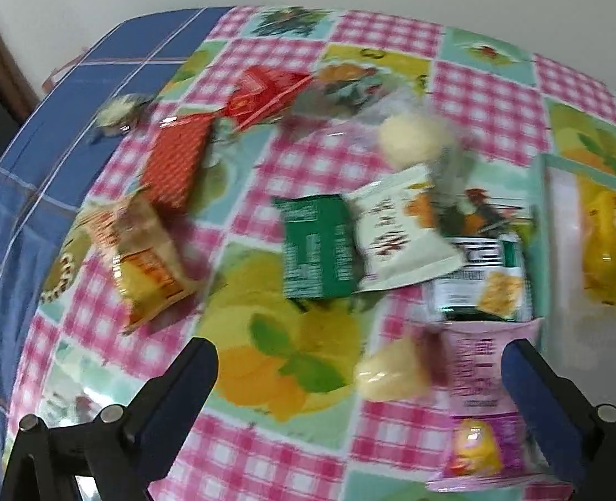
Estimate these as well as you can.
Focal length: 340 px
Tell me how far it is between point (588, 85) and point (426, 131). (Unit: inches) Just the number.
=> 11.7
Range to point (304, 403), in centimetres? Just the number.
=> 19.1
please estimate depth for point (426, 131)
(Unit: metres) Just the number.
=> 0.214
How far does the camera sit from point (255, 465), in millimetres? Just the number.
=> 176
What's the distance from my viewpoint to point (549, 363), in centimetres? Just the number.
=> 17.6
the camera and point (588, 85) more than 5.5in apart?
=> Yes.
